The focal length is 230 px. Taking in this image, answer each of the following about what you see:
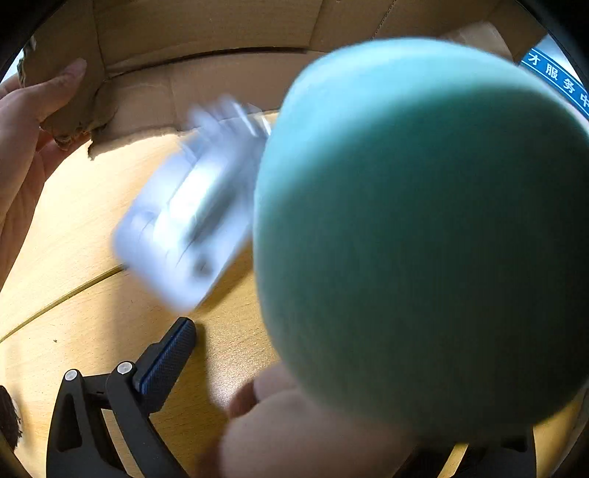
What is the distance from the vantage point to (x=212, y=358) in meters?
0.101

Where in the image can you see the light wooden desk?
(74,228)

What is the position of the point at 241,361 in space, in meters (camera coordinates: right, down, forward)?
(-0.024, 0.053, 0.100)

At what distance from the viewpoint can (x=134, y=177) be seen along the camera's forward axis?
0.655 ft

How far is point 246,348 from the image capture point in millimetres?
105

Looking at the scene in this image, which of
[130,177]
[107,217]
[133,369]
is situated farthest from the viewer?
[130,177]

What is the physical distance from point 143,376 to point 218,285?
7.3 cm

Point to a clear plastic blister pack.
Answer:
(191, 205)

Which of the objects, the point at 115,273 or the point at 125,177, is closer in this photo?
the point at 115,273

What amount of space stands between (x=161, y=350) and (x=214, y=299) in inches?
1.93

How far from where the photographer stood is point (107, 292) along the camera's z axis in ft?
0.390

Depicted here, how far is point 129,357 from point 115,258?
3.17 inches

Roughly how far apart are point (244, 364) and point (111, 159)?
13.76 inches

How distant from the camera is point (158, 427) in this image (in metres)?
0.074

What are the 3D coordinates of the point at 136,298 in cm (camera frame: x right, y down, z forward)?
(-9.8, 2.8, 11.8)

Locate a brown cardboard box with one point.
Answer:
(206, 48)

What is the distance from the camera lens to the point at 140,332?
10.5 cm

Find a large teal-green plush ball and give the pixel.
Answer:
[423, 235]

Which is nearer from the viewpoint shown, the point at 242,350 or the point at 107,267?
the point at 242,350

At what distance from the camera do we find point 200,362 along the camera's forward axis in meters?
0.099

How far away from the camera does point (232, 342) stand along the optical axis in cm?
10.6
